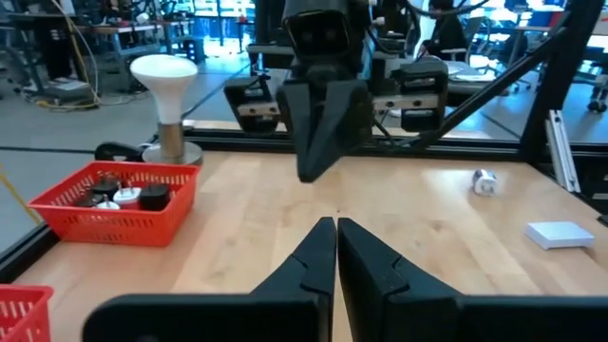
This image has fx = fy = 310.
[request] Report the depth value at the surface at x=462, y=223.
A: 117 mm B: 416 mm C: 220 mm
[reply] B
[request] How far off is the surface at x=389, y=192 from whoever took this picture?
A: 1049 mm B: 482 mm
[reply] B
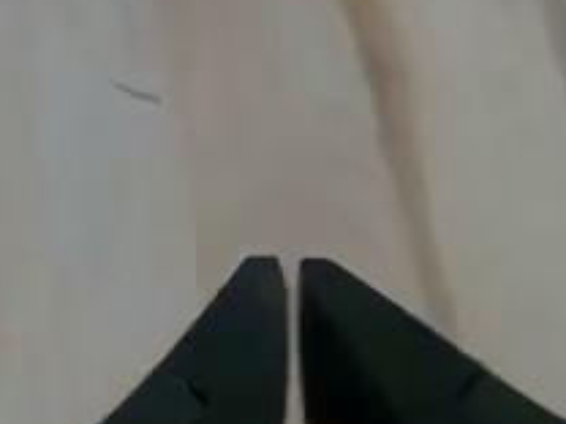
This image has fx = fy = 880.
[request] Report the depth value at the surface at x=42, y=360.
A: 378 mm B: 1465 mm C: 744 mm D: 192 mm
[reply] D
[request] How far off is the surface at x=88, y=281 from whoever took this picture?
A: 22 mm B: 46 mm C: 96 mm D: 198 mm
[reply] D
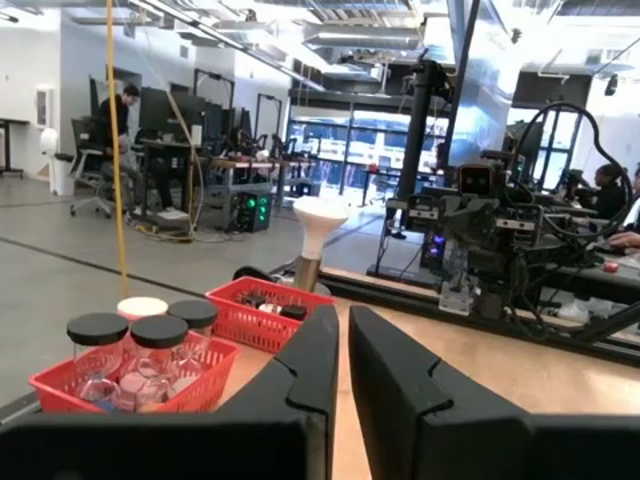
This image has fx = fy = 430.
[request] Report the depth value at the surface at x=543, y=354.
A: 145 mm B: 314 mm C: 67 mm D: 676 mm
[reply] D
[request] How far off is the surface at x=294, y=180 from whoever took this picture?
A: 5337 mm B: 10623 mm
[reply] A
